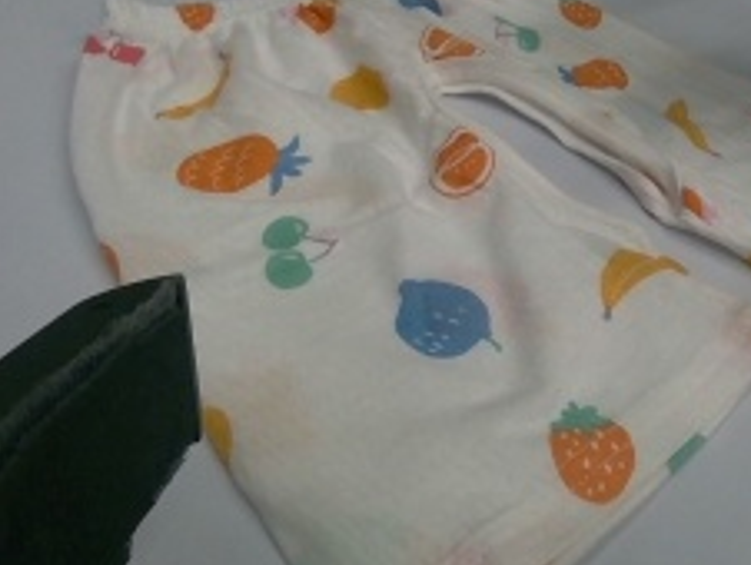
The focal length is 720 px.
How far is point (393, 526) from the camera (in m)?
0.163
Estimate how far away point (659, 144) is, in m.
0.305
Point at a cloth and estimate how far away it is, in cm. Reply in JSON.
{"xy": [476, 367], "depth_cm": 20.2}
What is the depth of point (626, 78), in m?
0.355
